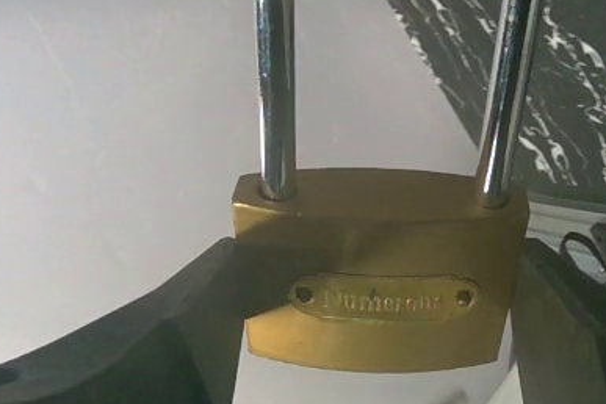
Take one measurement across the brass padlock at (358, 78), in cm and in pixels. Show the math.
Actual size ≈ 4.6 cm
Edge pixels: (261, 70), (523, 92)
Size in pixels = √((523 − 261)² + (92 − 70)²) = 263 px
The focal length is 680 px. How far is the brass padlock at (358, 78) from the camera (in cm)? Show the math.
Distance from the camera = focal length × actual size ÷ size in pixels = 680 × 4.6 ÷ 263 = 11.9 cm
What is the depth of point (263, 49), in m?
0.12
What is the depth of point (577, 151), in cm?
63.1
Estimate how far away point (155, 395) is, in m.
0.09
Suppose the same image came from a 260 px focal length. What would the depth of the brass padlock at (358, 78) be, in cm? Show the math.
Distance from the camera = focal length × actual size ÷ size in pixels = 260 × 4.6 ÷ 263 = 4.5 cm
